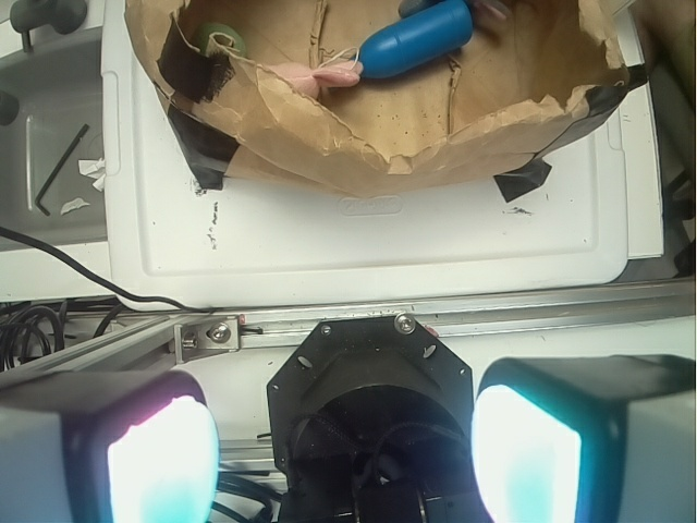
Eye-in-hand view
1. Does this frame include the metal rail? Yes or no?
Yes
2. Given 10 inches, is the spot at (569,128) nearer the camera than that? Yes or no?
Yes
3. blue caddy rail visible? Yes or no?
No
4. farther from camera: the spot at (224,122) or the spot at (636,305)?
spot at (636,305)
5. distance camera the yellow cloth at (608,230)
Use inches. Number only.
Not visible
